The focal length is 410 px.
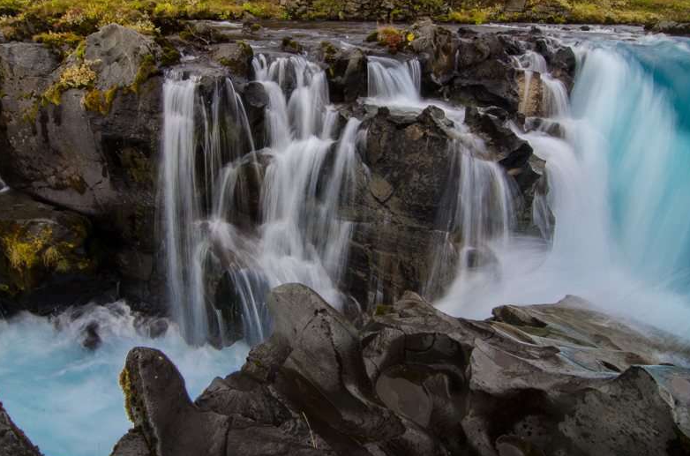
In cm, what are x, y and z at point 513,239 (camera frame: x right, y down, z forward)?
(350, 25, 893)

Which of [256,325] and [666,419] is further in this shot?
[256,325]

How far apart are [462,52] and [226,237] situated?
8760 millimetres

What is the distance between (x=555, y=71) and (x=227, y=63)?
9.79 metres

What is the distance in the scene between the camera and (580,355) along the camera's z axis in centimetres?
510

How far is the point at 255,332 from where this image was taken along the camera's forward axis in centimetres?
875

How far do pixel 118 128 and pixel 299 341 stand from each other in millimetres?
6206

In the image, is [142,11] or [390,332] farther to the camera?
[142,11]

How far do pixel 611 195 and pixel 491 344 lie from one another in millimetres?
7463

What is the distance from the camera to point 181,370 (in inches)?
322

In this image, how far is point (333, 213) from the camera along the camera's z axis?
8.80 m

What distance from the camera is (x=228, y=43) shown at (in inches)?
396

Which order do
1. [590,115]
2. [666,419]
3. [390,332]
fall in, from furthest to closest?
1. [590,115]
2. [390,332]
3. [666,419]

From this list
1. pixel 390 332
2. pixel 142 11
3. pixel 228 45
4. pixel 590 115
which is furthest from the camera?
pixel 142 11

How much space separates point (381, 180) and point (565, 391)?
526cm

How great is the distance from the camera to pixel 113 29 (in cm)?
841

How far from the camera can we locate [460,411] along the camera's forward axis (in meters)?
4.33

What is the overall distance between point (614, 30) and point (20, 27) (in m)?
23.6

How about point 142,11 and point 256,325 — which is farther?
point 142,11

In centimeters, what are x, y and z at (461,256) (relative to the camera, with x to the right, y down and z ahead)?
(235, 58, 854)

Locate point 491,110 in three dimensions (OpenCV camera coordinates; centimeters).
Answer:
(362, -293, 1058)

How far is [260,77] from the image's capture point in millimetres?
9852

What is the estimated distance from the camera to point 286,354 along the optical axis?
5.37 m
